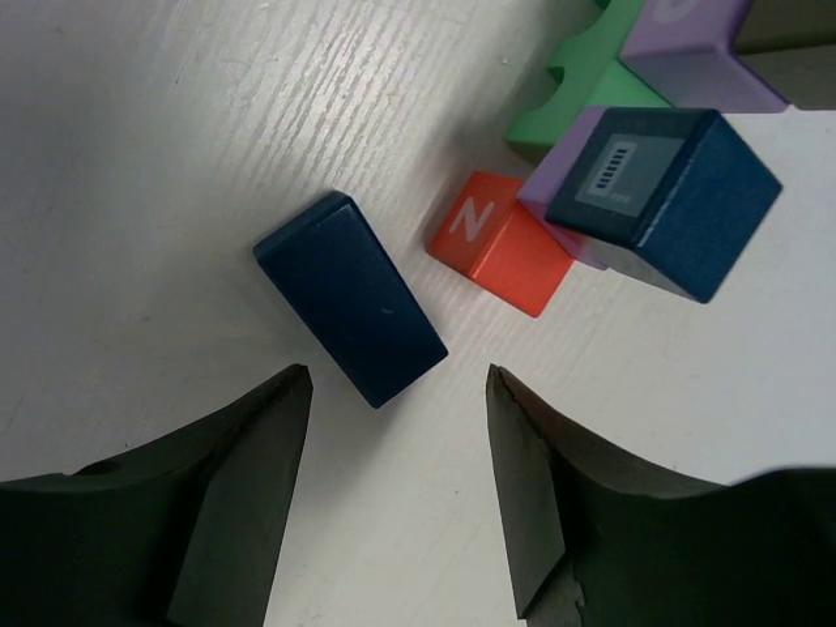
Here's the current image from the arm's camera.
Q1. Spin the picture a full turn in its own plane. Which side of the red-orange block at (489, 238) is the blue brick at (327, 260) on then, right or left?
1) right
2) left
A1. 2)

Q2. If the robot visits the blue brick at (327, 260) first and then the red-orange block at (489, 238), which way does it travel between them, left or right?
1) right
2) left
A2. 1)

